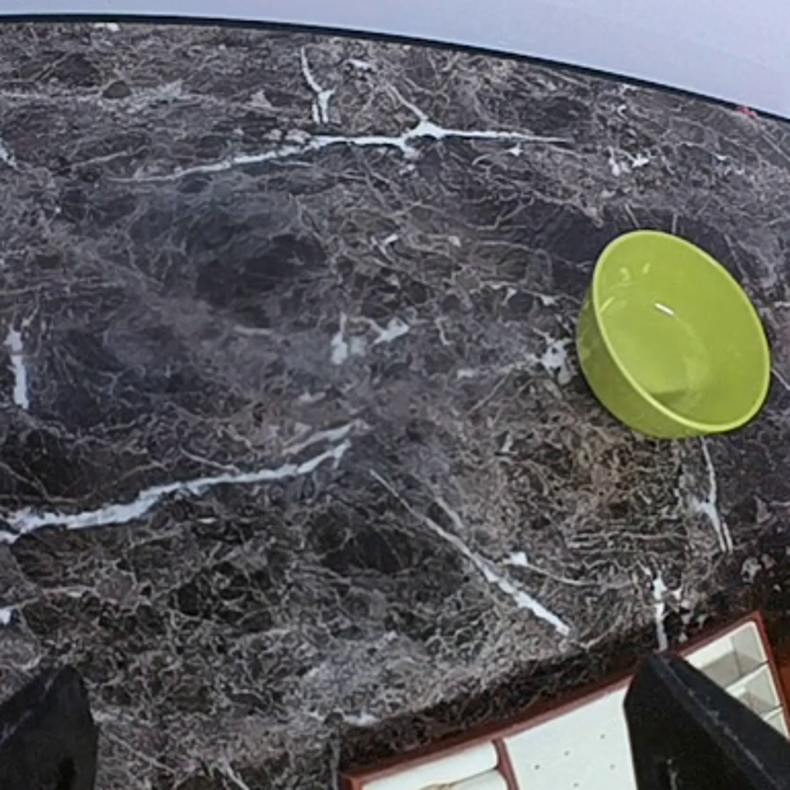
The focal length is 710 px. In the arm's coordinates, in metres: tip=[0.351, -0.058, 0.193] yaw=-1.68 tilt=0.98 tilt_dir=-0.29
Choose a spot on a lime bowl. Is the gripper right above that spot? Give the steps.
Lime bowl: at (674, 347)
Where the gripper would land: (243, 712)
Offset right in the image ~ 0.225 m
Offset up in the image ~ 0.179 m
Image right, in the arm's axes = (cos(yaw), sin(yaw)) = (cos(-1.68), sin(-1.68)) = (-0.109, -0.994)
Image up, in the arm's axes = (-sin(yaw), cos(yaw)) = (0.994, -0.109)
Move = offset right * image right + offset up * image up = 0.225 * (-0.109, -0.994) + 0.179 * (0.994, -0.109) = (0.153, -0.243) m
Goal = tip + move = (0.351, -0.058) + (0.153, -0.243) = (0.504, -0.301) m
Distance to move = sqrt(0.153**2 + (-0.243)**2) = 0.287 m
Lined up (within 0.02 m)? 0.287 >= 0.02, so no
